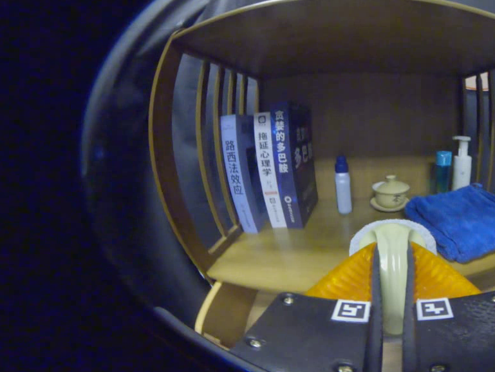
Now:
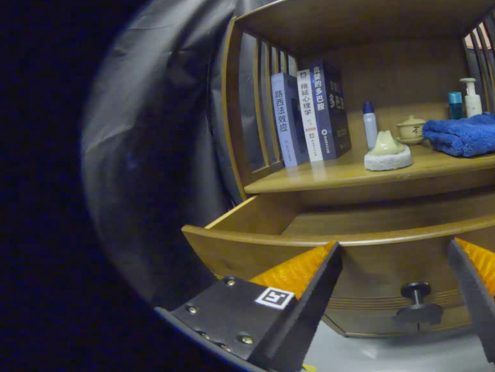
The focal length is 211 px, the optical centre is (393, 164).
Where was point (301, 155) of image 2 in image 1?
[261, 218]
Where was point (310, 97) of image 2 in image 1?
[270, 152]
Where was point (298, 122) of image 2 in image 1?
[256, 179]
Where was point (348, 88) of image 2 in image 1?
[319, 128]
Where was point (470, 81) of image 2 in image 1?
[464, 140]
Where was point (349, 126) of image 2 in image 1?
[316, 176]
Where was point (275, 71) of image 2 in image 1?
[227, 105]
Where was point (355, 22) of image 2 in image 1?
[341, 49]
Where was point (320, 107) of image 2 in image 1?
[283, 168]
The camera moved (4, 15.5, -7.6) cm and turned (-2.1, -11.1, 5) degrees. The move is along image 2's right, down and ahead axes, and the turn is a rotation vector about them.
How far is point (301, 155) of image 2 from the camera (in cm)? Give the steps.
Same point in image 1: (261, 218)
Lens distortion: too large to triangulate
Estimated depth ≈ 46.3 cm
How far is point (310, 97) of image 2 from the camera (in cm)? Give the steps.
Same point in image 1: (270, 152)
Lens distortion: too large to triangulate
Estimated depth ≈ 43.3 cm
